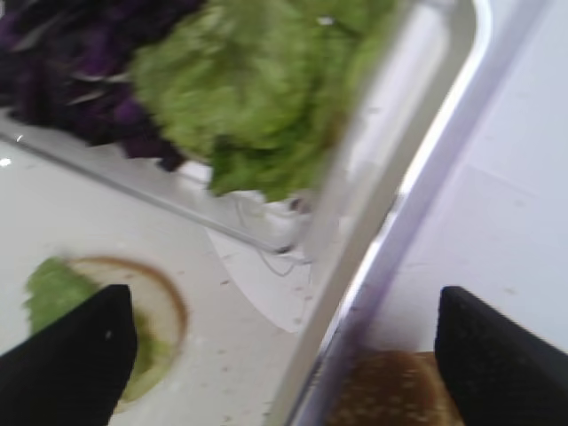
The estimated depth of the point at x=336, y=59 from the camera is 20 centimeters.
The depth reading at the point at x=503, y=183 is 23 centimeters.
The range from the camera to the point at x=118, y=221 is 24 centimeters.
